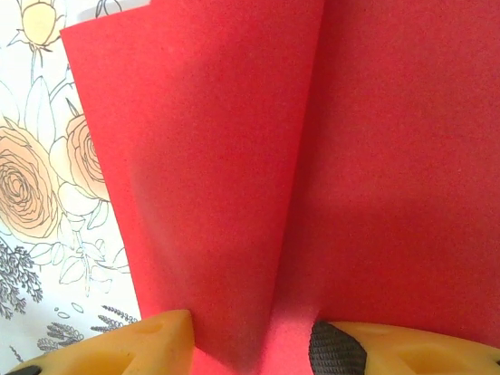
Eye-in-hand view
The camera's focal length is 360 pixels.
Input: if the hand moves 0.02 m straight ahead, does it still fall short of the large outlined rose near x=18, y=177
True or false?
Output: true
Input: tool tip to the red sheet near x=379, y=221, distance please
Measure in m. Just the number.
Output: 0.042
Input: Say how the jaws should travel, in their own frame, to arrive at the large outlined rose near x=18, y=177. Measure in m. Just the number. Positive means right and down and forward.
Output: [-0.081, -0.027, 0.037]
